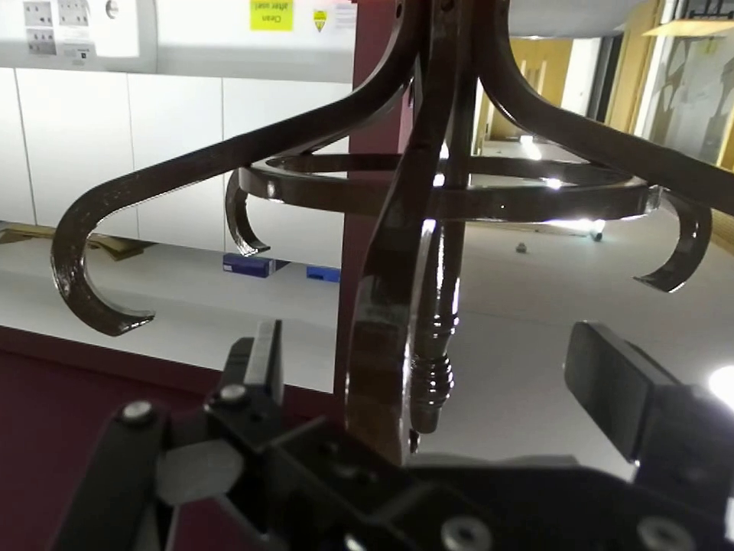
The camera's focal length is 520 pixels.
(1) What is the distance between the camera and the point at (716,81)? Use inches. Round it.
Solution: About 262 inches
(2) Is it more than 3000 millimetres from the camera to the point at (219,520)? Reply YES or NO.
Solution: NO
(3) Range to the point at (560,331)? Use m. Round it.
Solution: About 3.26 metres
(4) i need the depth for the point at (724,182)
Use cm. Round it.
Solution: About 28 centimetres
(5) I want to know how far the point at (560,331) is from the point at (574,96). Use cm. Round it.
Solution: About 911 centimetres
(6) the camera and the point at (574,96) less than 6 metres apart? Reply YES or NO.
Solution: NO
